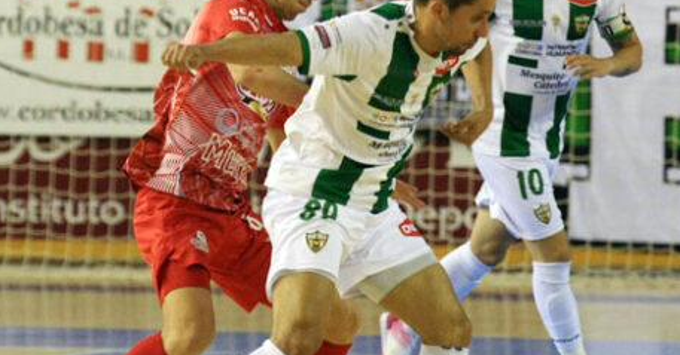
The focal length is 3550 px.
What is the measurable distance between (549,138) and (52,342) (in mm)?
4383

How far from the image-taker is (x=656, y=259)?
2870cm

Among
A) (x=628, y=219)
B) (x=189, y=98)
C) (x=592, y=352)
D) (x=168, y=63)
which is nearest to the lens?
(x=168, y=63)

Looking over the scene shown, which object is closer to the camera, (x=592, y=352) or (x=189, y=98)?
(x=189, y=98)

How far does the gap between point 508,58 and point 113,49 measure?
1436 cm

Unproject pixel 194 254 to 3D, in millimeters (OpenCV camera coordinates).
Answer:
(-447, 237, 10900)

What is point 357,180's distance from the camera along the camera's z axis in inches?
389

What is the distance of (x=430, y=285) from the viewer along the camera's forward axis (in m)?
9.80

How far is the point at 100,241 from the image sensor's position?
30.1 meters

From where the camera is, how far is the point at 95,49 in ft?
98.5

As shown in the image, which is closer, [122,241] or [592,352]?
[592,352]

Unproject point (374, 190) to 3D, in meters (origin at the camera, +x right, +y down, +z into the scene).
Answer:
(0.10, 0.04, 9.97)

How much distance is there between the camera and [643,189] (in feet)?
93.7

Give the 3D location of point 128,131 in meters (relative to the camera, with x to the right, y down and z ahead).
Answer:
(-1.77, -0.39, 29.80)

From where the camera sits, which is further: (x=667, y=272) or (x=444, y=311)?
(x=667, y=272)

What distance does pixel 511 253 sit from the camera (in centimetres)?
2990

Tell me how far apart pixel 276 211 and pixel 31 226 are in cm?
2062

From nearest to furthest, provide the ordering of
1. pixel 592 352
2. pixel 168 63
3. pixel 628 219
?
pixel 168 63 → pixel 592 352 → pixel 628 219

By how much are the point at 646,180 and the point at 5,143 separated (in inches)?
221

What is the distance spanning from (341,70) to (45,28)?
2092cm

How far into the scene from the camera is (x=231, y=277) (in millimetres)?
11125

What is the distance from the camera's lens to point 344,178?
985 cm

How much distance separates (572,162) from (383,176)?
18901 millimetres
